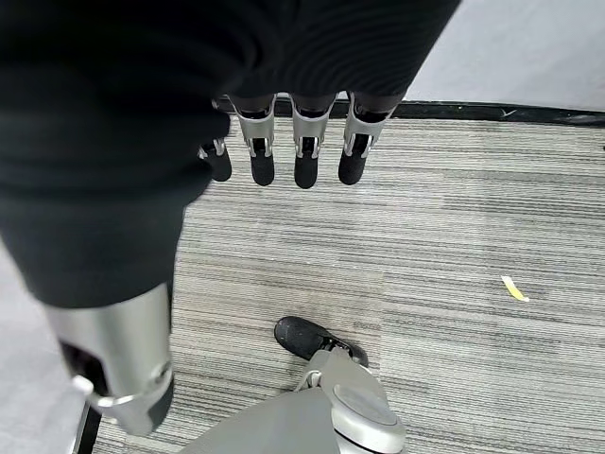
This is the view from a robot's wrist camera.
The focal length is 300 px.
Q: How far does the point at [573, 204] lie from the point of view of this shot? Answer in centimeters.
A: 60.8 cm
Q: What's the camera's distance to the point at [216, 323]? Answer in centimeters.
A: 63.4 cm
Q: What's nearer the camera in this picture, the point at [593, 370] or the point at [478, 77]?
A: the point at [593, 370]
Q: Tell me the distance between the camera and the point at [478, 17]. Answer in centimeters.
A: 50.0 cm
Q: From this vantage point, how far off is the point at [261, 385]? Answer in centimeters.
A: 58.8 cm
